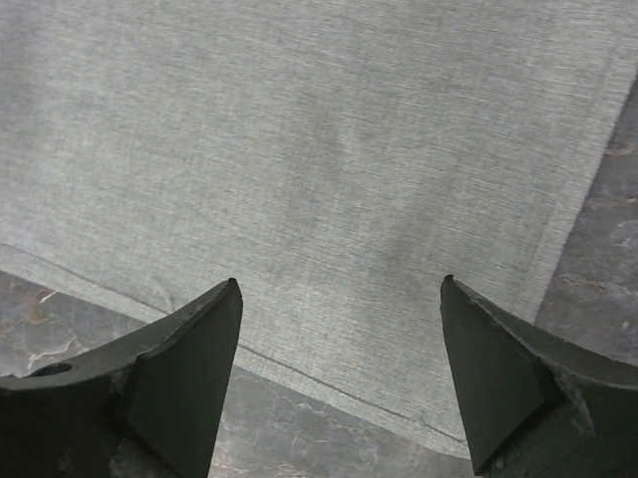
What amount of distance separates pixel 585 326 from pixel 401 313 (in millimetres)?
84

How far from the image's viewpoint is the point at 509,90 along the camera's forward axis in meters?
0.189

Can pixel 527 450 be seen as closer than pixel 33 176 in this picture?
Yes

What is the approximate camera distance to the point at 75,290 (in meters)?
0.271

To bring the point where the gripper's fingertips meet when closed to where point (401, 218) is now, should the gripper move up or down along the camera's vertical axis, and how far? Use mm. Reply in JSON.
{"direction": "up", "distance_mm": 27}

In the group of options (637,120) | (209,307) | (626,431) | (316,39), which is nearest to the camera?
(626,431)

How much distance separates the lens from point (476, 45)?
19.1 cm

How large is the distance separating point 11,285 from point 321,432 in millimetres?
220

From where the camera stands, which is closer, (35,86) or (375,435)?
(375,435)

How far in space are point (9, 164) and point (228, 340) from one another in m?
0.232

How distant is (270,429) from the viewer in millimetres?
241

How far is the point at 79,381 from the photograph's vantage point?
6.5 centimetres

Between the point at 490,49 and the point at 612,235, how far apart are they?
9.9cm

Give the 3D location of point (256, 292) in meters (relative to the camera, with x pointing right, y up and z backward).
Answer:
(-0.033, -0.029, -0.235)

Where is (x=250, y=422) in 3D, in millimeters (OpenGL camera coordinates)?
(-38, -103, -244)

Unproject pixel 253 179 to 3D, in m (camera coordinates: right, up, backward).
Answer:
(-0.034, 0.031, -0.229)

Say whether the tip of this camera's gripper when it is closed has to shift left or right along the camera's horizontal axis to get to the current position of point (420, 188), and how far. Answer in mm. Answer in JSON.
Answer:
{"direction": "right", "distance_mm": 41}

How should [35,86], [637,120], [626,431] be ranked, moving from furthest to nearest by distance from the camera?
[35,86]
[637,120]
[626,431]

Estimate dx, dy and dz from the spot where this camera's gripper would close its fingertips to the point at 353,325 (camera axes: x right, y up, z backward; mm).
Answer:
(10, -27, -71)

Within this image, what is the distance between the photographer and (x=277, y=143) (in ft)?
0.733

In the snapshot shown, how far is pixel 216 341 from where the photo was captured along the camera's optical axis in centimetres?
12.2

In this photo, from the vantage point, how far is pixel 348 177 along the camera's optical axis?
21.4 cm

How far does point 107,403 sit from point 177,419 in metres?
0.031

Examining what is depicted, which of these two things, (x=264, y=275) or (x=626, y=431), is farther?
(x=264, y=275)

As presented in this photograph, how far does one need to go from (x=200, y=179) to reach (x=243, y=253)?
0.153 ft

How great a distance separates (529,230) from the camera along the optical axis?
7.53 inches

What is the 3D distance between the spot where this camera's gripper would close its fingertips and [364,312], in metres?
0.073
